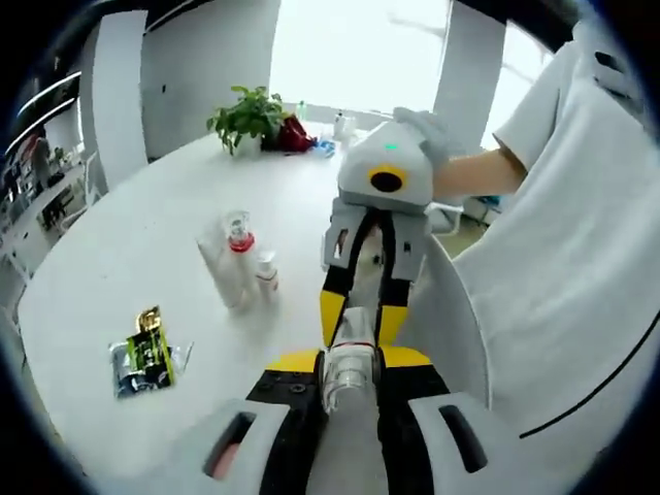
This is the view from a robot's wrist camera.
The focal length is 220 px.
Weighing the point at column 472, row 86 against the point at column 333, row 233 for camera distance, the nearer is the point at column 333, row 233.
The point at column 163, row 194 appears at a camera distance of 0.63 metres.
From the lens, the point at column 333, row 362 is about 0.10 metres away.
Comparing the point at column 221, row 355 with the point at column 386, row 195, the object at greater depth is the point at column 221, row 355.
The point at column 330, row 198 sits 0.71 metres from the camera.
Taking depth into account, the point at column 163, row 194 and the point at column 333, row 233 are 0.80 metres apart.
